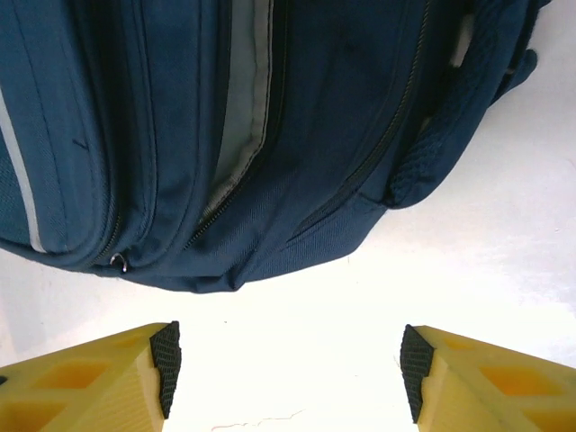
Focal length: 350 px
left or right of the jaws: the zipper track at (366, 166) Right.
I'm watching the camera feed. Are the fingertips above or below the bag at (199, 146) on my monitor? Below.
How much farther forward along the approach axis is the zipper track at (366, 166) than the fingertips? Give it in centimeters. 6.6 cm.
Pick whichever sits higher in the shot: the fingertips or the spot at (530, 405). The fingertips.
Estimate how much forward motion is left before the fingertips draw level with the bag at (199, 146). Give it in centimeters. 4.6 cm.
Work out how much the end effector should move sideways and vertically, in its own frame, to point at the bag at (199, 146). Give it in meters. 0.031 m to the left; 0.041 m up.
